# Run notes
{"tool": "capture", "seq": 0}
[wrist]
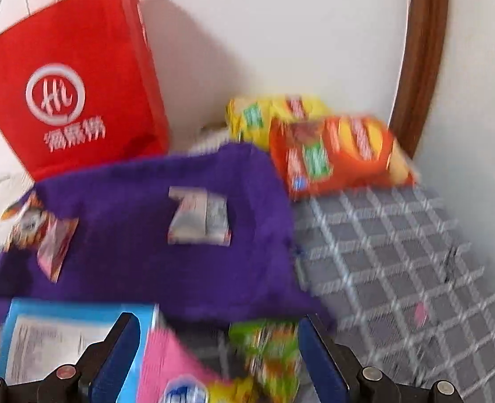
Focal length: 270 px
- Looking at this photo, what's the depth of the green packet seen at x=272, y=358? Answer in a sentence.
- That's 15.3 cm.
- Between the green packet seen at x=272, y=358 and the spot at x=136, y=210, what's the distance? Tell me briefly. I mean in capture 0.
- roughly 23.7 cm
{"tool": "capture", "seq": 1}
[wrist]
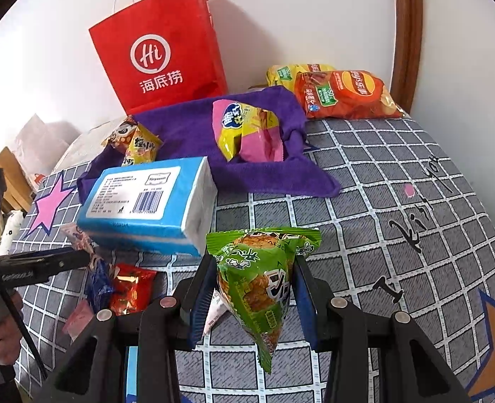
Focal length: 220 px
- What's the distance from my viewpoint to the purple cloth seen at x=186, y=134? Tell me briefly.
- Roughly 35.7 cm from the viewpoint.
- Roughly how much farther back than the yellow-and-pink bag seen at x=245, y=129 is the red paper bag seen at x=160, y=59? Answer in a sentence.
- My estimate is 6.6 cm.
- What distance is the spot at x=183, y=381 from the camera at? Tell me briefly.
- 12.8 cm from the camera.
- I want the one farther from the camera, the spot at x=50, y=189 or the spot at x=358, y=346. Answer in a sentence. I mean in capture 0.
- The spot at x=50, y=189 lies farther out.
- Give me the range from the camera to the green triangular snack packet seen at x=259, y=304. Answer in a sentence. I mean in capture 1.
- Its depth is about 8.4 cm.
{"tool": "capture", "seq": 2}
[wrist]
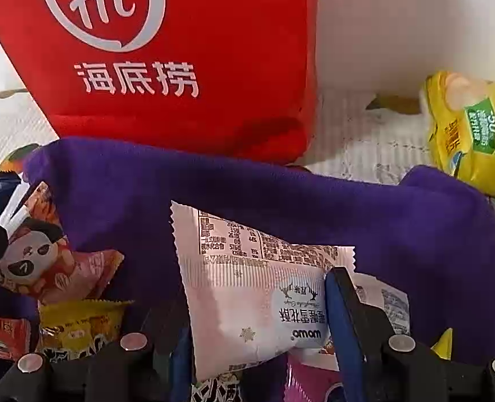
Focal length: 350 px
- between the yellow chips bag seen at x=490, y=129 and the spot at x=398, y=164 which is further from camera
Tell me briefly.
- The spot at x=398, y=164, I'd say.
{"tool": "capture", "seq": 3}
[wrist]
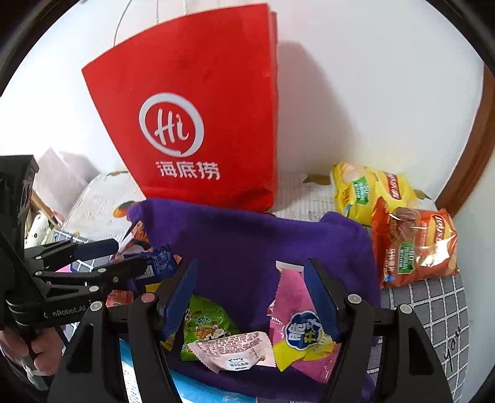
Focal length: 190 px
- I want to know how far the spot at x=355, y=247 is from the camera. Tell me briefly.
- Roughly 20.2 cm.
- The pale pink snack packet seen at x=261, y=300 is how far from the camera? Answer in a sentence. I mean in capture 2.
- It's 10.1 cm away.
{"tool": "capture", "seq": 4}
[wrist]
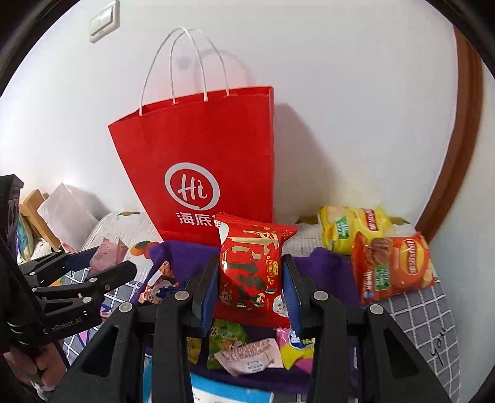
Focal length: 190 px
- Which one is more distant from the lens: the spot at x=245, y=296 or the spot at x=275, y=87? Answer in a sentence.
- The spot at x=275, y=87 sits farther back.
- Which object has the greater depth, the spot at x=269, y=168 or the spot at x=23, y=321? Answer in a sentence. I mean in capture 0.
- It's the spot at x=269, y=168.
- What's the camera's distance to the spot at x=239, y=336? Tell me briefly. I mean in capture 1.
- Roughly 15.0 cm.
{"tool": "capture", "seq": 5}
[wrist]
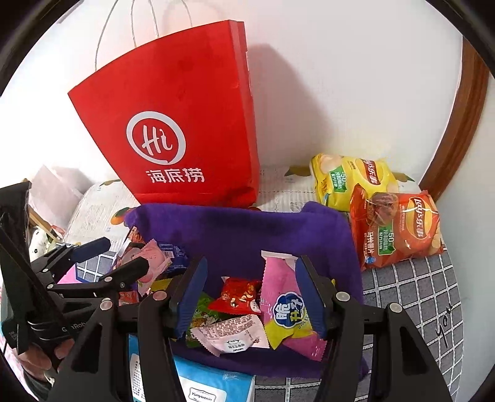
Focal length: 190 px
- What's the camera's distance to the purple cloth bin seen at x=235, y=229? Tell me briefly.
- About 27.3 cm from the camera.
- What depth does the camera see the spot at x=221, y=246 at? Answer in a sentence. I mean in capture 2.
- It's about 10.2 cm away.
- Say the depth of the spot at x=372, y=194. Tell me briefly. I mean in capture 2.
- 20.8 cm.
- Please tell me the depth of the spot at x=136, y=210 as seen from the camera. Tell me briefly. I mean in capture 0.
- Approximately 31.2 cm.
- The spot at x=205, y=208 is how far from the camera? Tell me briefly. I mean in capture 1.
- 21.4 cm or so.
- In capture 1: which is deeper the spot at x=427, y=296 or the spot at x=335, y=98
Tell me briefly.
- The spot at x=335, y=98, by depth.
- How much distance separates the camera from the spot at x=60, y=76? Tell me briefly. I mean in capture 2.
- Close to 21.9 cm.
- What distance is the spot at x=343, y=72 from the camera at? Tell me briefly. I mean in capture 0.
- Estimated at 44.5 cm.
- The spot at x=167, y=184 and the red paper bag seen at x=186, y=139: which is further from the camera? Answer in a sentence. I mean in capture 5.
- The spot at x=167, y=184 is deeper.
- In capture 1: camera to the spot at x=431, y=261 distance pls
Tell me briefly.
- Looks like 15.3 cm.
